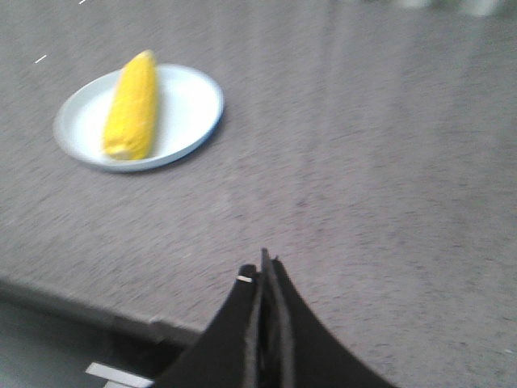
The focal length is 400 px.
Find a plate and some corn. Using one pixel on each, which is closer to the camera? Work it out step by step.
Plate: at (191, 103), depth ≈ 50.9 cm
Corn: at (128, 135), depth ≈ 40.4 cm
Comparison: 40.4 < 50.9
Closer to the camera: corn
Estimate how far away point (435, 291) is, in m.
0.331
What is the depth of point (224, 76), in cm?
55.8
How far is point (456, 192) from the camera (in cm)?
40.6
